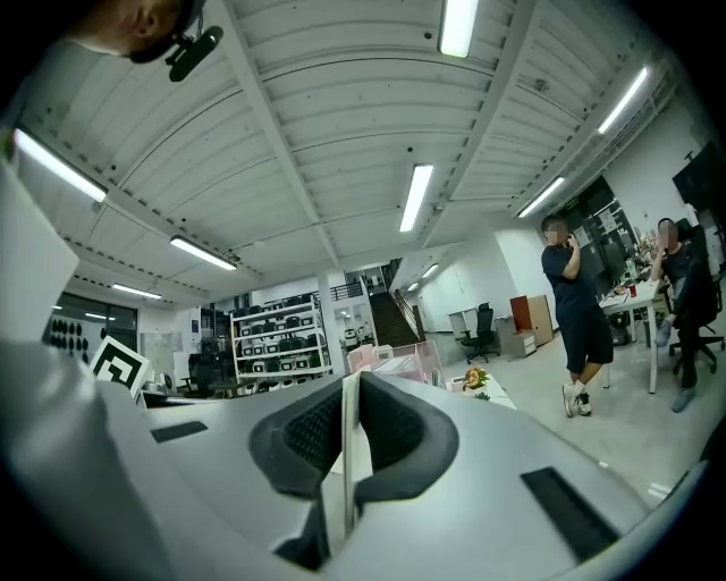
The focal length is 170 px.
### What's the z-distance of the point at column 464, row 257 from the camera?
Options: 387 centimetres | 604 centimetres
387 centimetres

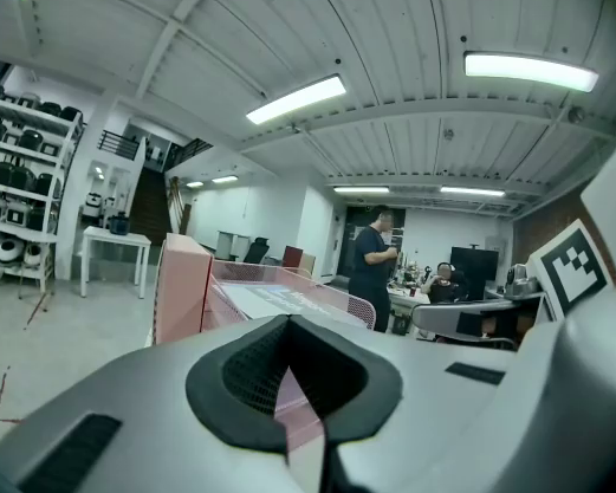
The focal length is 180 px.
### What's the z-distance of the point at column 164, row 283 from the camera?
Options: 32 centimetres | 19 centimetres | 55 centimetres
19 centimetres

